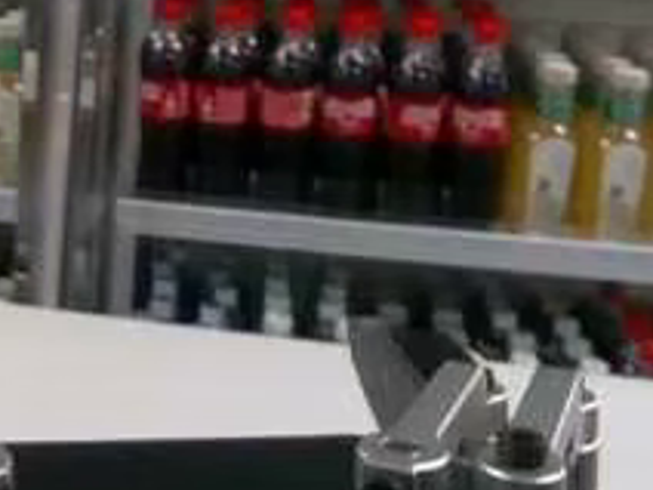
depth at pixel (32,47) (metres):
1.010
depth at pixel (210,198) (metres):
1.172
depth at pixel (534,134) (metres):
1.149
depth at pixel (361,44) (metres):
1.140
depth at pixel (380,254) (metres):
1.163
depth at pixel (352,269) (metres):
1.390
